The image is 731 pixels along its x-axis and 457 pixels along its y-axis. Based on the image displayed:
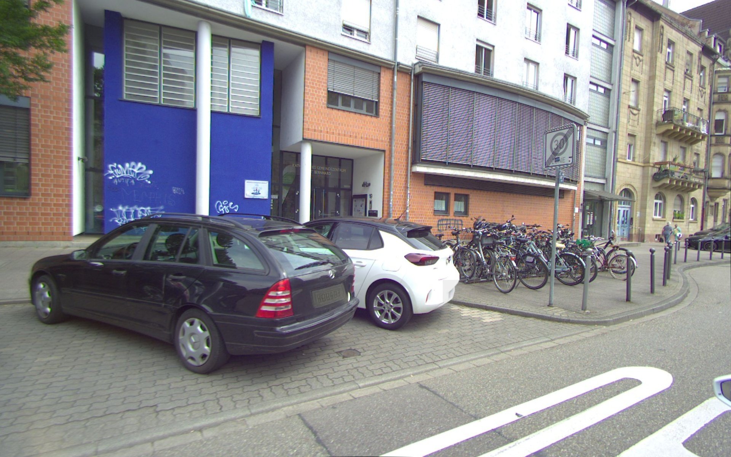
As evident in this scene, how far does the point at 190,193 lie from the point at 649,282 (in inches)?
532

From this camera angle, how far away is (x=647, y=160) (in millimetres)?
26970

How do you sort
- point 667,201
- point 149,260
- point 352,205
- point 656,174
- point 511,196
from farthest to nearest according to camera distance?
point 667,201 → point 656,174 → point 511,196 → point 352,205 → point 149,260

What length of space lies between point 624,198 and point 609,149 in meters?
4.57

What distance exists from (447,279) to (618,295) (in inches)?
166

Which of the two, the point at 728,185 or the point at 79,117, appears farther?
the point at 728,185

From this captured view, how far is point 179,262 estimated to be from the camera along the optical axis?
368cm

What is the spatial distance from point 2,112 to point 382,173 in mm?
11752

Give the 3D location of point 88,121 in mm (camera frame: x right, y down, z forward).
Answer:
(-10899, -4100, 14608)

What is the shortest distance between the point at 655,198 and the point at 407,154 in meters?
23.9

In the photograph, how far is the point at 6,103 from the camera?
9699 millimetres

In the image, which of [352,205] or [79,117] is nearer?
[79,117]

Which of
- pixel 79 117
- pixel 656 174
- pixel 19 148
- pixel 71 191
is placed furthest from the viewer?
pixel 656 174

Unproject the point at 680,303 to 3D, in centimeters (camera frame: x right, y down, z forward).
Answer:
(610, 135, 732)

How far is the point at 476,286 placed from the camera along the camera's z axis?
7.69 m

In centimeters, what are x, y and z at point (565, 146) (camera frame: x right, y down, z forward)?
(323, -134, 615)

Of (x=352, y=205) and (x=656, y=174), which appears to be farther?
(x=656, y=174)

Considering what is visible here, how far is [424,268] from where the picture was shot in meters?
5.02

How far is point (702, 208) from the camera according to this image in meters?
34.2

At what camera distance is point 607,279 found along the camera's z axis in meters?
9.18

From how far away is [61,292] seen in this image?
4.51 metres

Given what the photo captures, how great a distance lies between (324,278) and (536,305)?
418 centimetres

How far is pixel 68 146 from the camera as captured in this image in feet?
34.1
